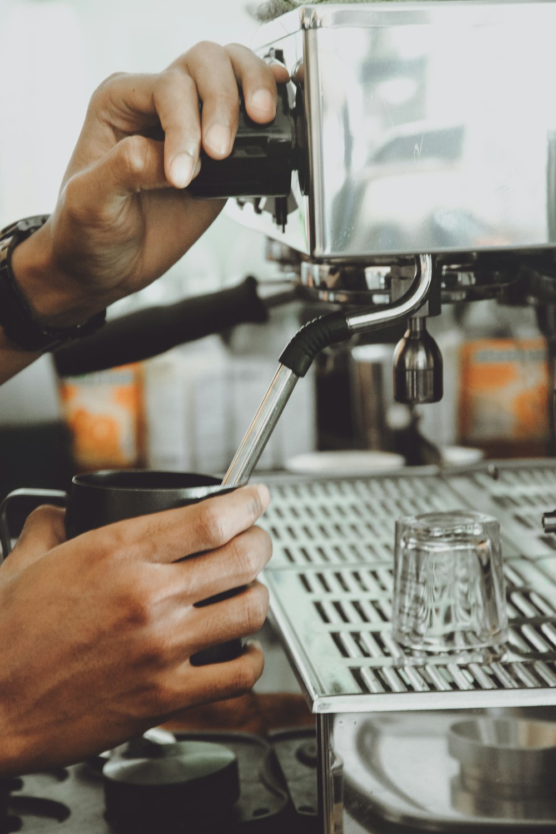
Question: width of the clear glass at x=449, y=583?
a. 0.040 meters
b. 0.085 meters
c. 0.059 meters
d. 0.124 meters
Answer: c

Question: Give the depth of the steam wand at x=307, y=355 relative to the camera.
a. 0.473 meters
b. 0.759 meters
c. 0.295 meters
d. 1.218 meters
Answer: b

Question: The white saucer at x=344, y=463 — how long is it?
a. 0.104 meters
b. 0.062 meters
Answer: a

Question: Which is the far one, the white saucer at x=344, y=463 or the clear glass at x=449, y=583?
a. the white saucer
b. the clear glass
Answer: a

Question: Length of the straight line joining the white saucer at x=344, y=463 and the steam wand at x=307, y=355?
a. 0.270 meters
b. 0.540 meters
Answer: b

